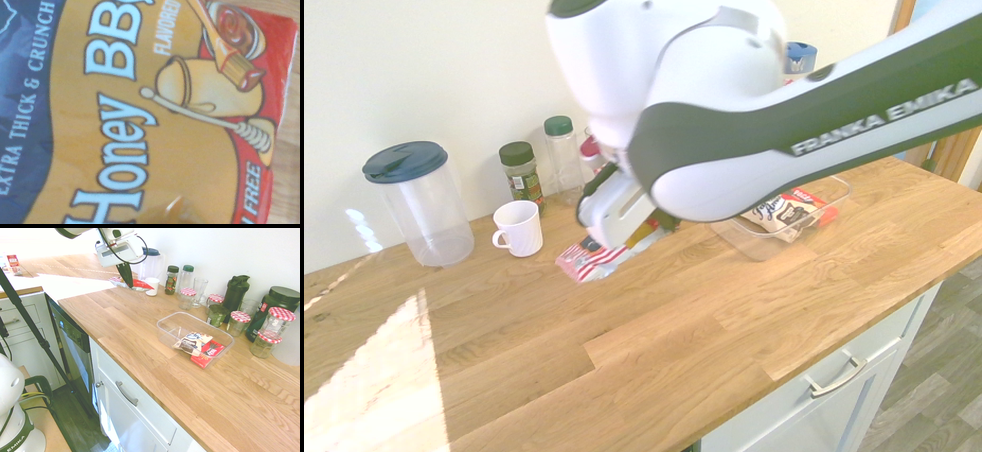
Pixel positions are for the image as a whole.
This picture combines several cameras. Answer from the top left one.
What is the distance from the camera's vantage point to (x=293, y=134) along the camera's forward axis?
37.9 centimetres

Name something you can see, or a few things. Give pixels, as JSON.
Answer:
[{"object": "chip bag", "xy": [85, 137]}]

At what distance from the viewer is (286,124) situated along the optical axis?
0.378 metres

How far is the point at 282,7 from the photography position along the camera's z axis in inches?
15.38

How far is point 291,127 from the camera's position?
0.379 meters
